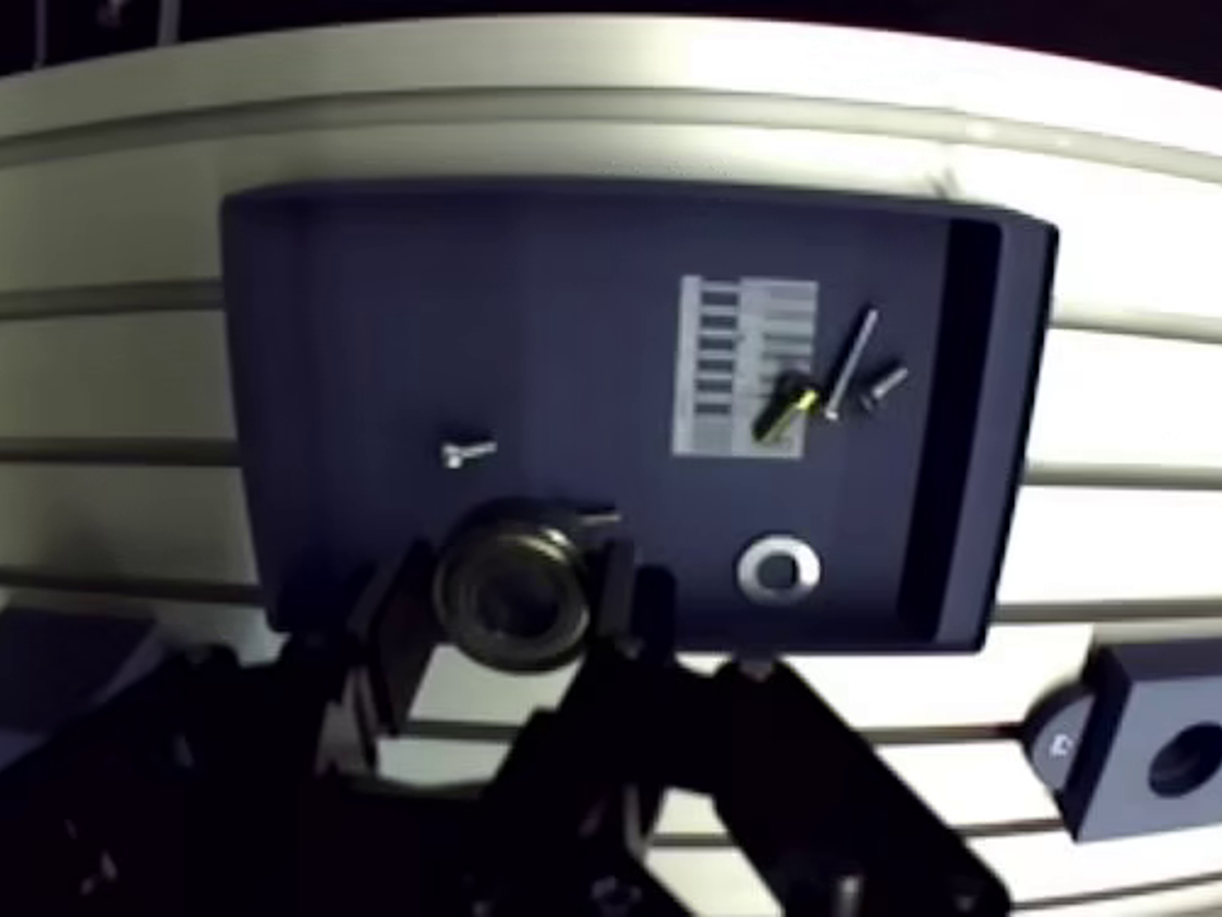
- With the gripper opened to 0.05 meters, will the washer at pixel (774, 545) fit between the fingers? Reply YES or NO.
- YES.
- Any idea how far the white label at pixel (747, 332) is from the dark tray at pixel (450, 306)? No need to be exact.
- 0.08 meters.
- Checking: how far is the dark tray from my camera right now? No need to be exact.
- 0.24 meters.
